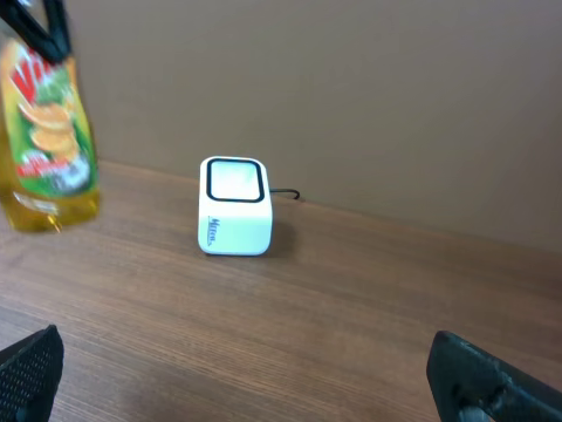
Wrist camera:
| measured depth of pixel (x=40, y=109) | 19.2 centimeters. |
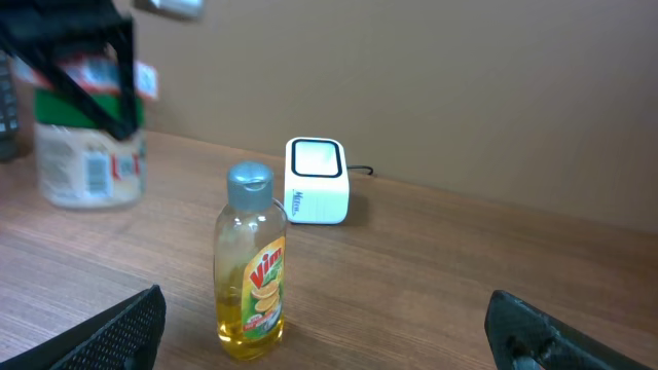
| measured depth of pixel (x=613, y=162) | 51.4 centimeters. |
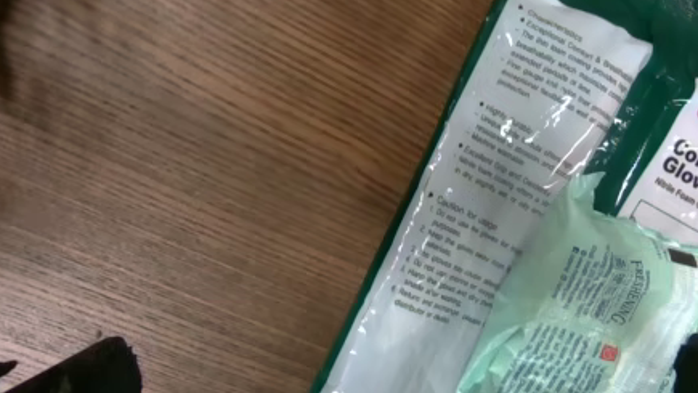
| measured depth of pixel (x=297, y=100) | 17.7 centimeters. |
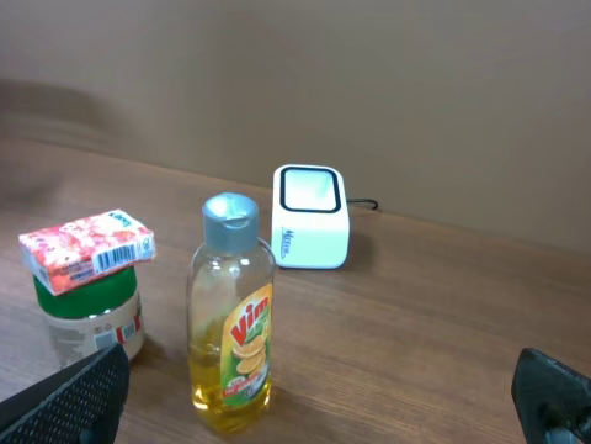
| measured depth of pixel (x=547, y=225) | 55.2 centimeters. |
